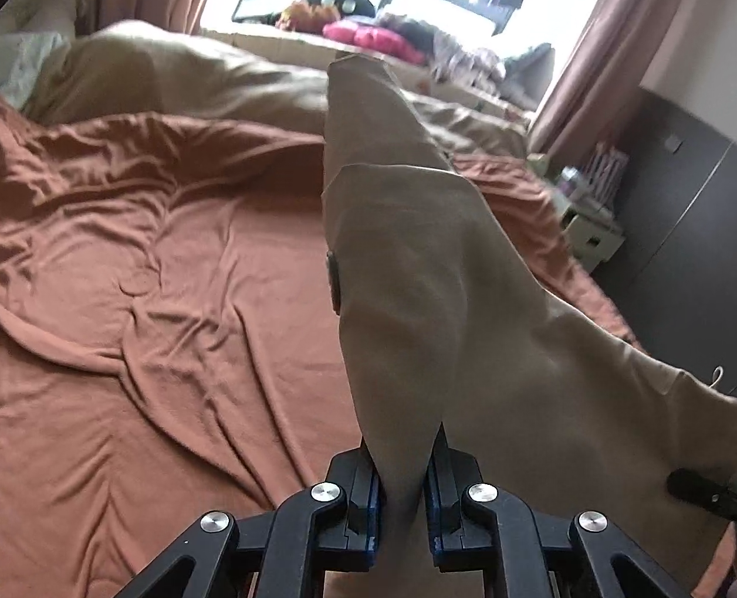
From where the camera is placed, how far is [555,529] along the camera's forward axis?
6.0 centimetres

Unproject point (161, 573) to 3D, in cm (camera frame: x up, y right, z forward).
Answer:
(-5.0, -4.1, 4.5)

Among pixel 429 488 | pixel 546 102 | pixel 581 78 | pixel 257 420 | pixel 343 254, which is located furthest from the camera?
pixel 546 102

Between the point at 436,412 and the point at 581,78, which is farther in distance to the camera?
the point at 581,78

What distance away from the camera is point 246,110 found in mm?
707

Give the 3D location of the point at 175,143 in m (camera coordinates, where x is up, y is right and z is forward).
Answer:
(0.277, -0.342, 0.525)

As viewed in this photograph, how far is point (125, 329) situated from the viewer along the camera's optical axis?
321 millimetres

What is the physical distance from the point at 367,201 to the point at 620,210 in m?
1.770

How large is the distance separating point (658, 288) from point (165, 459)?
169.2cm

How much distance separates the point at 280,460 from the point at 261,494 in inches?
1.39

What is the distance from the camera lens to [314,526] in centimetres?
6.5

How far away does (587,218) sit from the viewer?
1.243 meters

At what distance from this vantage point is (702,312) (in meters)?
0.961

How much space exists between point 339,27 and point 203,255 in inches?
54.66

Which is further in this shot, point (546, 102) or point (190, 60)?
point (546, 102)

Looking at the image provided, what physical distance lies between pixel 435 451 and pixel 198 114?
0.858m

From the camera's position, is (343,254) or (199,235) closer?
(343,254)

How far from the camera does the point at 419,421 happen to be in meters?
0.091

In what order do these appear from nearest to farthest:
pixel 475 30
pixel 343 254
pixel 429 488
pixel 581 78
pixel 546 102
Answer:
pixel 429 488, pixel 343 254, pixel 581 78, pixel 546 102, pixel 475 30

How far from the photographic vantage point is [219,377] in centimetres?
32.1

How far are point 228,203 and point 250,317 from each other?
236mm

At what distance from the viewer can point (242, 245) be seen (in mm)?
462

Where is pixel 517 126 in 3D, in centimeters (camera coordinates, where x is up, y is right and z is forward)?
(52.5, 43.0, 92.1)
